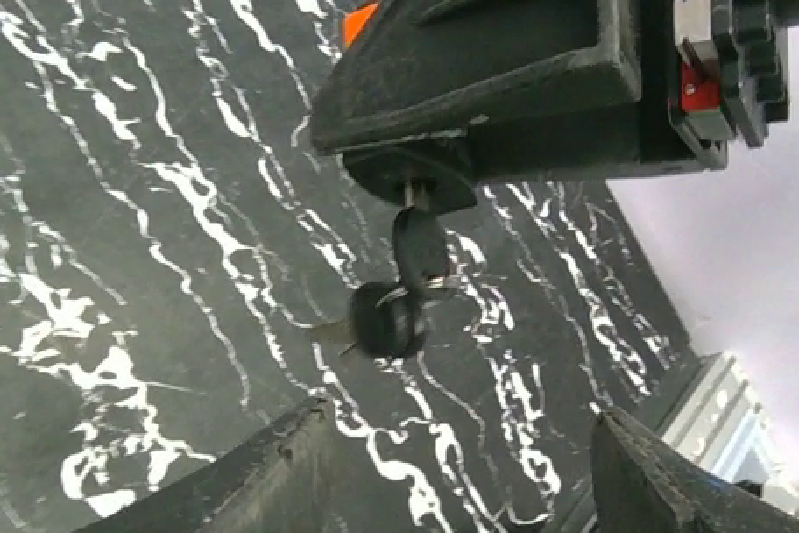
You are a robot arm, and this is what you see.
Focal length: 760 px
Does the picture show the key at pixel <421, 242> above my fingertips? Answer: Yes.
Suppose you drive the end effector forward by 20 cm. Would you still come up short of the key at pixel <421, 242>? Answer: No.
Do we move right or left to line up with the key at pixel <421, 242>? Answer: Left.
